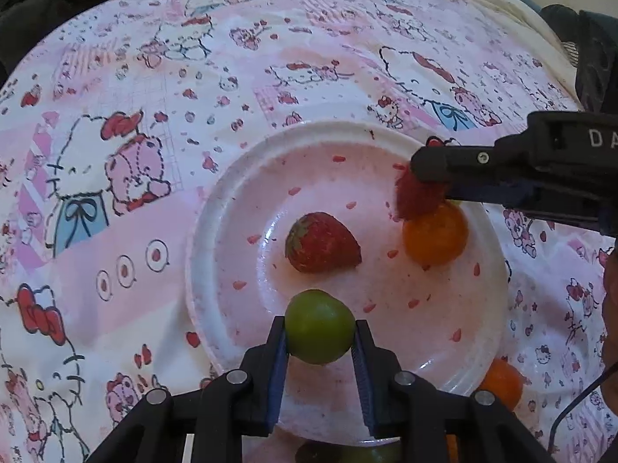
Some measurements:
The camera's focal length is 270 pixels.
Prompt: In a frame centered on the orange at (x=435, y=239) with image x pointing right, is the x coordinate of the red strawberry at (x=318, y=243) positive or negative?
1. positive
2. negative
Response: 2

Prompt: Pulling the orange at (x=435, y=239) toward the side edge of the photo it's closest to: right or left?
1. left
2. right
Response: 2

